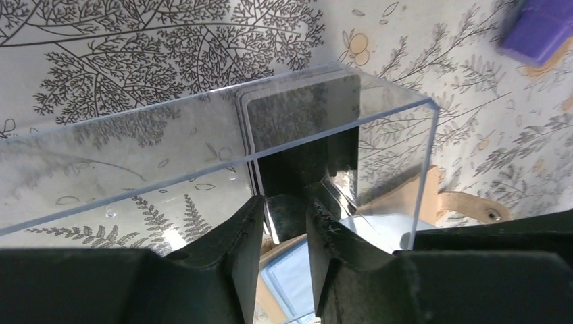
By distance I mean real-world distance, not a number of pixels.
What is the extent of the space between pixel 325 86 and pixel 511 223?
94 millimetres

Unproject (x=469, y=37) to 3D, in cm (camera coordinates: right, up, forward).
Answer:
(10.5, 7.4, 16.6)

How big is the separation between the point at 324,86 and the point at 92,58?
95mm

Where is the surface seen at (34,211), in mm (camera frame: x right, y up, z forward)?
(-119, -22, 135)

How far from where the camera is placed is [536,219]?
0.105 meters

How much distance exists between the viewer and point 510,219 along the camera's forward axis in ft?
0.675

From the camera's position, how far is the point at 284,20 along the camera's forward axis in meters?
0.125

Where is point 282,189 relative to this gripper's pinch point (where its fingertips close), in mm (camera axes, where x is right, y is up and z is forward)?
(-1, 5, 15)

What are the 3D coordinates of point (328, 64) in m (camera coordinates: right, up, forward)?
(0.020, 0.050, 0.143)

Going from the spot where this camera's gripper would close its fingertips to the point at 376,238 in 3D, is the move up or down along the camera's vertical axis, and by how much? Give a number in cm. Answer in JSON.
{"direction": "down", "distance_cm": 3.3}

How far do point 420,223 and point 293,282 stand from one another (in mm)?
118

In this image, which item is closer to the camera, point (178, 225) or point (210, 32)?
point (210, 32)

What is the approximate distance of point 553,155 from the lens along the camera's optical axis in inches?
10.84

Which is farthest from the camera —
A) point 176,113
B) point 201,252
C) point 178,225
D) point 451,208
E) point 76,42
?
point 451,208

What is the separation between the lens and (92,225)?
140 millimetres

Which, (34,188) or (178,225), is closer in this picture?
(34,188)

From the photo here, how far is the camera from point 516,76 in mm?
198

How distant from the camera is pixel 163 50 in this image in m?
0.114

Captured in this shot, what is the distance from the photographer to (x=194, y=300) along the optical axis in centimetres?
5.0

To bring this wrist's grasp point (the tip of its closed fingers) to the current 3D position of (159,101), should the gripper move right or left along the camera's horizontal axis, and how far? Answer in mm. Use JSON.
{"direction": "left", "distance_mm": 53}

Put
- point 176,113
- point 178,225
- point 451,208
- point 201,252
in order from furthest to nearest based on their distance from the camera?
point 451,208 > point 178,225 > point 176,113 > point 201,252

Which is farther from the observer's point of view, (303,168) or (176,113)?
(303,168)

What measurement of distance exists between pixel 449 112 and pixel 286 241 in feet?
0.454

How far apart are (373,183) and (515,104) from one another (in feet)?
0.415

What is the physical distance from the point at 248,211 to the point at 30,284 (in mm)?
87

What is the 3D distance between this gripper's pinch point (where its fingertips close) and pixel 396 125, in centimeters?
8.9

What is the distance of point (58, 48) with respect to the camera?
4.01 inches
